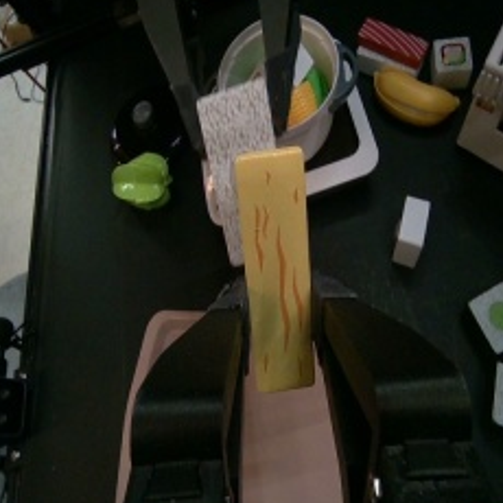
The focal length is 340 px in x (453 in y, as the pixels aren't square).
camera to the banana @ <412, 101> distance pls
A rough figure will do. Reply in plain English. From the lens, the banana @ <412, 101> is about 38 centimeters away.
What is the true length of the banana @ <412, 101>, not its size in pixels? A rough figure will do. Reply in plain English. The maximum extent of the banana @ <412, 101> is roughly 8 centimeters.
